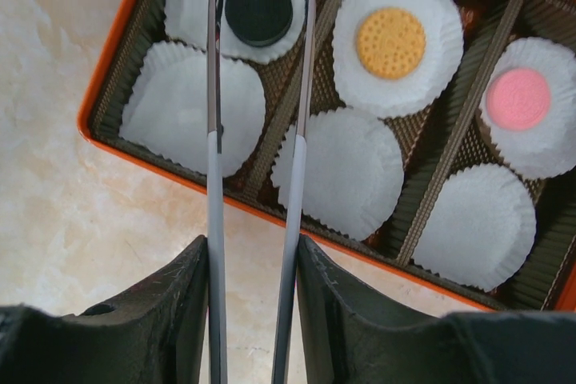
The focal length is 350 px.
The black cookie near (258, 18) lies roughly 0.166 m from the fingertips.
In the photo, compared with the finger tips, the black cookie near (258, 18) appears higher.
